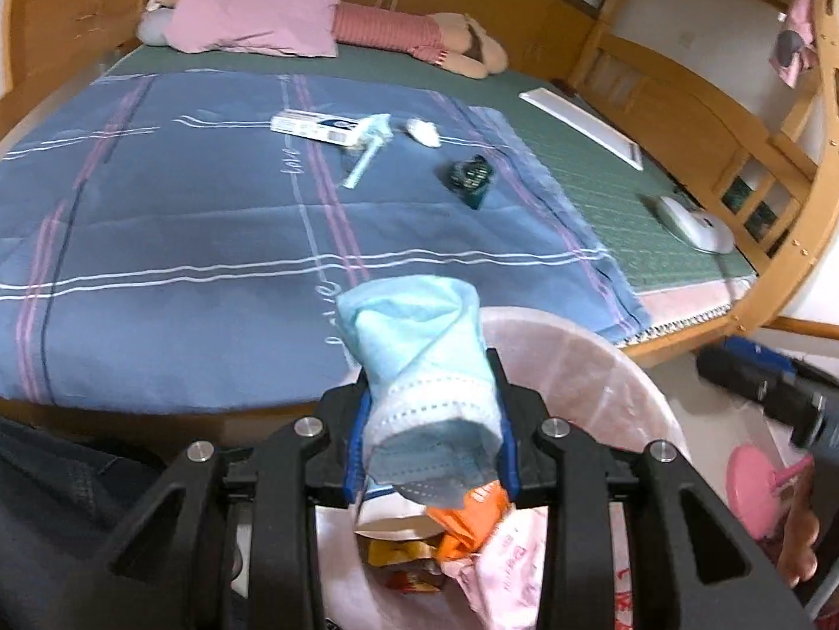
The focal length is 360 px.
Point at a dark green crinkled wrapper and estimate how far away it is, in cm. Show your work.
Position in the image: (471, 177)
Endpoints: (457, 193), (489, 164)
Apparent size = sqrt((489 - 457)^2 + (193 - 164)^2) = 43 px
Real size ≈ 6.1 cm
Depth = focal length * real size / apparent size = 360 * 6.1 / 43 = 51.1 cm
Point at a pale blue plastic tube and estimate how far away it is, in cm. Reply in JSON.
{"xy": [367, 155], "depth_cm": 45.9}
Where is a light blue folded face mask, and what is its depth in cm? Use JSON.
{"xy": [420, 356], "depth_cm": 9.0}
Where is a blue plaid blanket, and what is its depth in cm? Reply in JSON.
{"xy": [168, 220], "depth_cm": 30.8}
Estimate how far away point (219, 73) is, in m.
0.592
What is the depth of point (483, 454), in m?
0.081
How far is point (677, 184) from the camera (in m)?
1.195
